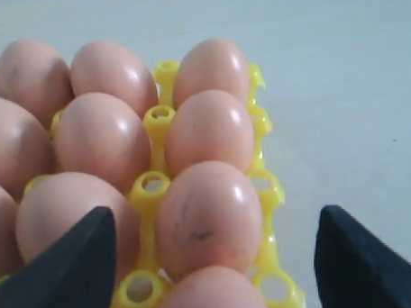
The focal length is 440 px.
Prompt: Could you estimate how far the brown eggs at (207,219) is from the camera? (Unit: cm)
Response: approx. 16.6 cm

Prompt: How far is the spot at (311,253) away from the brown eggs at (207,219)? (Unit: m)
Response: approx. 0.089 m

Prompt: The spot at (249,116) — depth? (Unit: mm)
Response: approx. 215 mm

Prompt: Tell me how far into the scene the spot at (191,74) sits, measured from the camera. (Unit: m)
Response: approx. 0.243 m

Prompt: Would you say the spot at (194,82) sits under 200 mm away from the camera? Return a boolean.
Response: false

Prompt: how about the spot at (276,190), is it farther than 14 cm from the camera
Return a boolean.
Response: true

